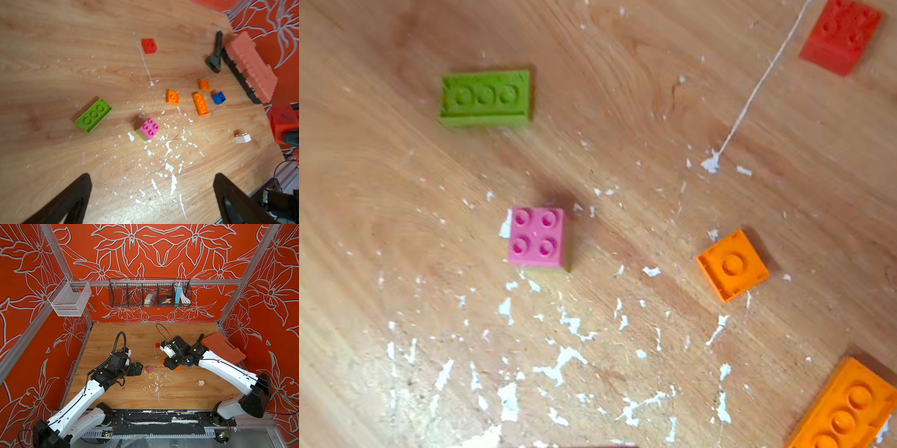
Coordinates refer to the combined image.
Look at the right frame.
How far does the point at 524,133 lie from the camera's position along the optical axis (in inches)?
13.00

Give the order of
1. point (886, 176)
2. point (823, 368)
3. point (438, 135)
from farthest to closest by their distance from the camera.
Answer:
1. point (438, 135)
2. point (886, 176)
3. point (823, 368)

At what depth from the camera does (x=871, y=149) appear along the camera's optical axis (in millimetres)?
302

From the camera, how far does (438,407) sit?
11.54 inches

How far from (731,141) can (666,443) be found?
186 mm

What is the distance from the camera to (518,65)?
0.342m

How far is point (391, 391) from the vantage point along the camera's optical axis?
11.77 inches

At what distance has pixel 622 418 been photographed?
0.280 metres

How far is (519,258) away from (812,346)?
0.184m

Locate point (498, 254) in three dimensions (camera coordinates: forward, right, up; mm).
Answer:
(313, -70, -21)

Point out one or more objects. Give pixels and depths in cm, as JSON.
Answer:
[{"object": "desk", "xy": [850, 163], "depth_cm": 30.2}]

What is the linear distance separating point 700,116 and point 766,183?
6.0 cm

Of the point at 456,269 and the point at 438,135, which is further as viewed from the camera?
the point at 438,135

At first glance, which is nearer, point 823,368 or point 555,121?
point 823,368

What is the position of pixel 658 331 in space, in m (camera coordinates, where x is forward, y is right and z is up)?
(0.290, 0.038, -0.066)

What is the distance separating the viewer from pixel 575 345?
11.55 inches

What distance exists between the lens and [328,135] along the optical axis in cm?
34.7

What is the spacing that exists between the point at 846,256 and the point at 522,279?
0.672 feet
